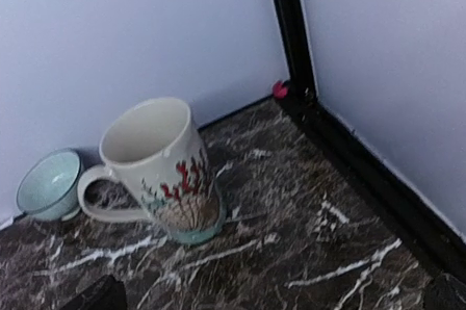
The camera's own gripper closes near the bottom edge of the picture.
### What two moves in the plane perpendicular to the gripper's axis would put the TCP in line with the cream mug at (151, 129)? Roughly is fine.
Left by 126 mm and down by 72 mm.

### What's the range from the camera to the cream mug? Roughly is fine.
347 mm.

